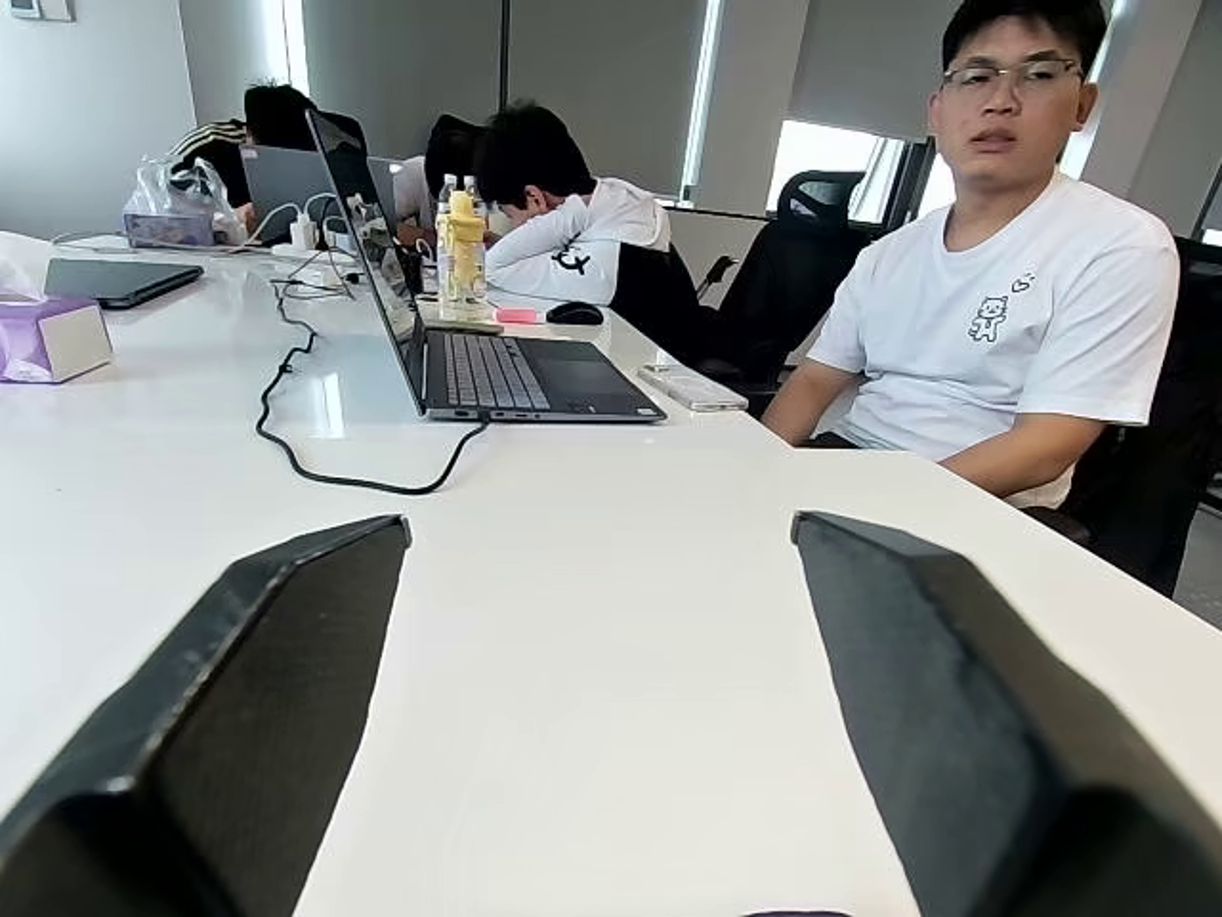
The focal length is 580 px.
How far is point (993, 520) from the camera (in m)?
0.532
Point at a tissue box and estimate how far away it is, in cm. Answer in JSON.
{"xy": [52, 339], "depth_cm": 50.1}
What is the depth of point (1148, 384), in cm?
76.2
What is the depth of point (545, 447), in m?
0.512
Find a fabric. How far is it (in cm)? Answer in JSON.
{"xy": [1045, 319], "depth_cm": 80.9}
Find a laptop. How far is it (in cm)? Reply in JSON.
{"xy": [464, 377], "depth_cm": 62.8}
